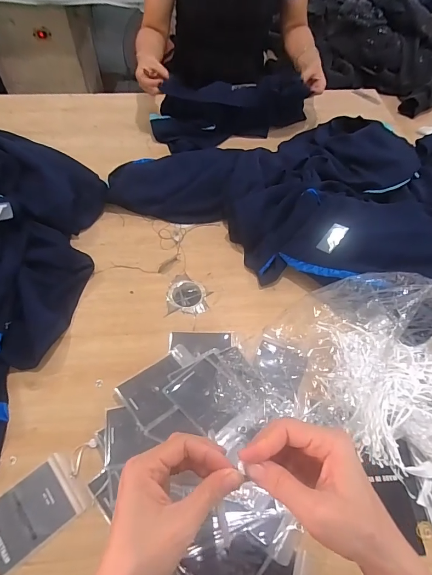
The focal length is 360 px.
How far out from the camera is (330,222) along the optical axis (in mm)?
615

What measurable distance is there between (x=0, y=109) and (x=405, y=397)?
1092mm

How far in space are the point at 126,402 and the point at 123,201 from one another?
1.396 feet

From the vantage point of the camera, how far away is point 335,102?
1.00 m

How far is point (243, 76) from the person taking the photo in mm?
977

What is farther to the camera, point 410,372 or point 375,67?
point 375,67

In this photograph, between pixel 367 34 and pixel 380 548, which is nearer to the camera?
pixel 380 548

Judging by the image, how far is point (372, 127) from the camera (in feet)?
2.50

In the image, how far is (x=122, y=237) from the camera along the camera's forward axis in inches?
28.24

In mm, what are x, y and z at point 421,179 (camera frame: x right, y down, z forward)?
(409, -214, 709)

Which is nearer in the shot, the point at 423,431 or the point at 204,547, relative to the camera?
the point at 204,547

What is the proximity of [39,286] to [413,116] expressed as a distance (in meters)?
1.07

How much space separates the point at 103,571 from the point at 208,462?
3.81 inches

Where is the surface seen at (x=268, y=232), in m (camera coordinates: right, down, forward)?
(0.097, -0.102, 0.660)

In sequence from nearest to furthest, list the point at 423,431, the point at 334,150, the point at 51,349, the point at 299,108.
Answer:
the point at 423,431 < the point at 51,349 < the point at 334,150 < the point at 299,108

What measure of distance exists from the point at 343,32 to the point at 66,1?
1.04m

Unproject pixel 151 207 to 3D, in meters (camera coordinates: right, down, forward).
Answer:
(-0.135, -0.167, 0.746)

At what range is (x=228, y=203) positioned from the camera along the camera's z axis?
0.70 metres

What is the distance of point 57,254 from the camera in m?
0.63

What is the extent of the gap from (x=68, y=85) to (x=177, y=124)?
127.4cm

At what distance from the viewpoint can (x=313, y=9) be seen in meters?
1.14

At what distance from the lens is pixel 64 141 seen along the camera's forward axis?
84.8 centimetres

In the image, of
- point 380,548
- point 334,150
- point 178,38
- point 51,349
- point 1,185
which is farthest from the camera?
point 178,38
